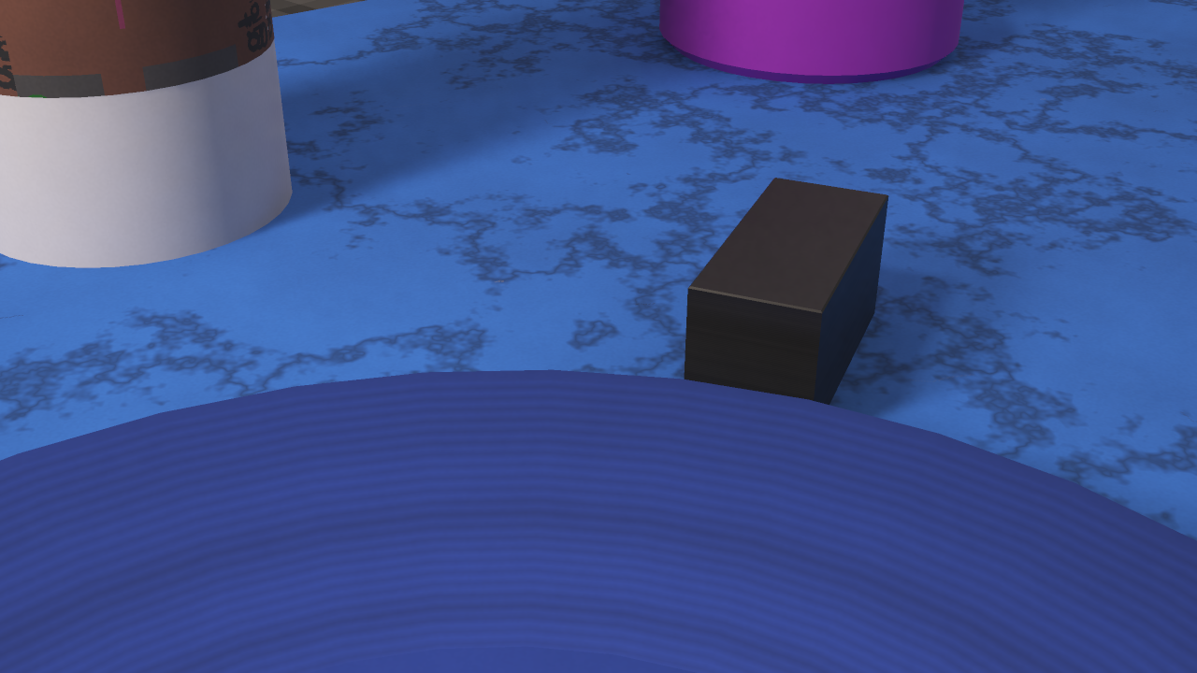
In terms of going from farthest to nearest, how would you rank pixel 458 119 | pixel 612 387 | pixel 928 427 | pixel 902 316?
pixel 458 119, pixel 902 316, pixel 928 427, pixel 612 387

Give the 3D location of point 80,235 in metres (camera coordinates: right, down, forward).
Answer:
(-0.115, -0.023, 0.293)

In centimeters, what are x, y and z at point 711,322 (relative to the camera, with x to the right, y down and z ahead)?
(2.0, -0.2, 23.1)

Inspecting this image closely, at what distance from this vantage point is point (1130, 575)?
0.591 ft

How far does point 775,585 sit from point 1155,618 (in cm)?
5.0

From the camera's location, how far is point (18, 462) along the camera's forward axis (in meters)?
0.199

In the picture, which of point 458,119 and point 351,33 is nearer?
point 458,119

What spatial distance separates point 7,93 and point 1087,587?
0.232 meters

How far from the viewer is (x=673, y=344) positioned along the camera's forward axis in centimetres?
26.8

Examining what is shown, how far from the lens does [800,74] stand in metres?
0.409

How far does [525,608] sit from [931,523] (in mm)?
61

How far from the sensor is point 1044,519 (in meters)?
0.190

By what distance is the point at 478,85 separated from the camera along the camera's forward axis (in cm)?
41.1

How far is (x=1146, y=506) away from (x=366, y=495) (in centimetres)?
12.9

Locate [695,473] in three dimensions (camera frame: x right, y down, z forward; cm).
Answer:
(1.5, 2.1, 20.5)

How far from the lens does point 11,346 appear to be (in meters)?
0.266

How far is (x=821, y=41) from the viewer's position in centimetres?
40.3

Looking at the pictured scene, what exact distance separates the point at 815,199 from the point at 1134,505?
0.277 feet

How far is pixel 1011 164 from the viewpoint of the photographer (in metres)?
0.354

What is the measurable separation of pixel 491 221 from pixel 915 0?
0.546ft

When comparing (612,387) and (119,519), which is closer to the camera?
(119,519)

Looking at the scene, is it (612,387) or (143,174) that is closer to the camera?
(612,387)

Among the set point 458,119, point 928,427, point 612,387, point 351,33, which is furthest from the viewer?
point 351,33
